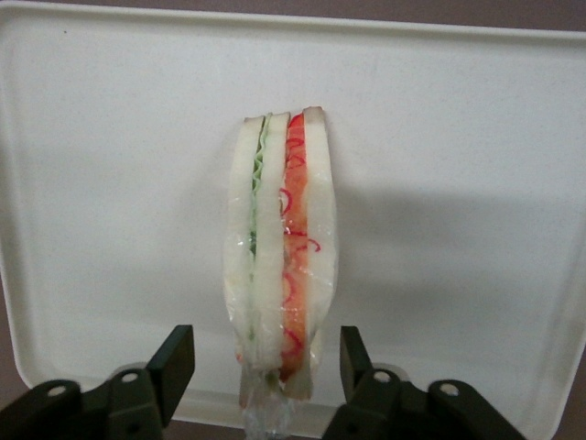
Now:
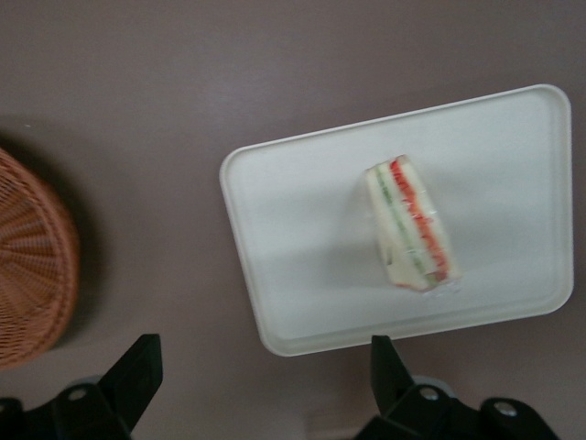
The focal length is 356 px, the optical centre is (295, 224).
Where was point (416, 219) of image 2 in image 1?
[285, 235]
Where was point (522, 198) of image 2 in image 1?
[516, 254]
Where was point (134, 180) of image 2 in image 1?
out of view
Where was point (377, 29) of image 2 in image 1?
out of view
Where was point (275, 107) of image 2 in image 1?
out of view
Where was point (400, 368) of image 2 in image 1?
on the gripper
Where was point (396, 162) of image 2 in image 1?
[300, 117]
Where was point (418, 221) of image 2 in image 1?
[289, 240]
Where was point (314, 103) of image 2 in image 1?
out of view
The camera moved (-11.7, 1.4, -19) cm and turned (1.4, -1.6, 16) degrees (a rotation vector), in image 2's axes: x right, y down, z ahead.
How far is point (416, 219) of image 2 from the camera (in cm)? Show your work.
Same point in image 1: (285, 235)
Lens distortion: small
Corrected for the turn = (285, 235) rotated by (-1.4, 1.6, -16) degrees = (299, 245)
Disparity in x = 299 - 416 = -117 px
Pixels from centre = 299 - 295 = 4 px
Depth = (focal length * move right - pixels from centre * move ahead) / disparity = (356 * (-11.7) - 4 * (-19)) / (-117) = (-4165.2 - (-76)) / (-117) = -4089.2 / (-117) = 35.0 cm
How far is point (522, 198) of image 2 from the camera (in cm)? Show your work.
Same point in image 1: (516, 254)
Lens distortion: small
Corrected for the turn = (516, 254) rotated by (-1.4, 1.6, -16) degrees = (531, 199)
Disparity in x = 531 - 522 = 9 px, too small to triangulate
Depth by eye ≈ 40.0 cm
